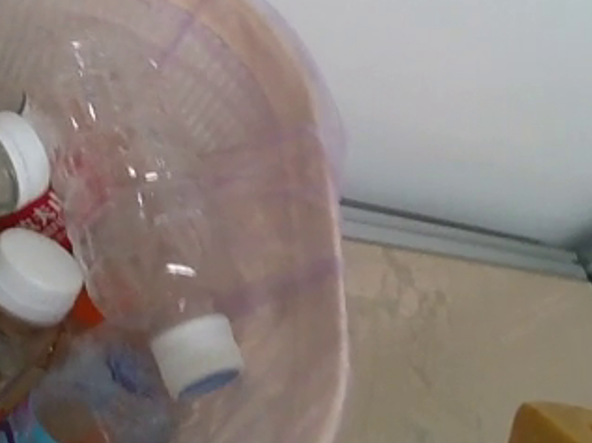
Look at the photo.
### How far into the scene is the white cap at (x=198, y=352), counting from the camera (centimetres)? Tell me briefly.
I'd estimate 26.6 cm.

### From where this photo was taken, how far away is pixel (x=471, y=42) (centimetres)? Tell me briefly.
68.8 cm or so.

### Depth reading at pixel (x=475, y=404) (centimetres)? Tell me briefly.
Close to 72.5 cm.

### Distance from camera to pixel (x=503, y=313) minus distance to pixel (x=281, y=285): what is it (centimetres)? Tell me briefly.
The gap is 56.1 cm.

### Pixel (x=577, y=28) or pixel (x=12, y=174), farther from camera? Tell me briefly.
I think pixel (x=577, y=28).

